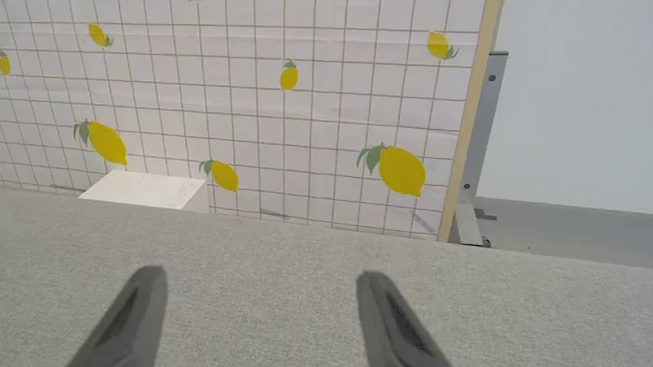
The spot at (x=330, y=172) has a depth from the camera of 0.919 m.
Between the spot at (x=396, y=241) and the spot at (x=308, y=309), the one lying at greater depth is the spot at (x=396, y=241).
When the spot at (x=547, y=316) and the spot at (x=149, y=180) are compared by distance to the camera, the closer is the spot at (x=547, y=316).
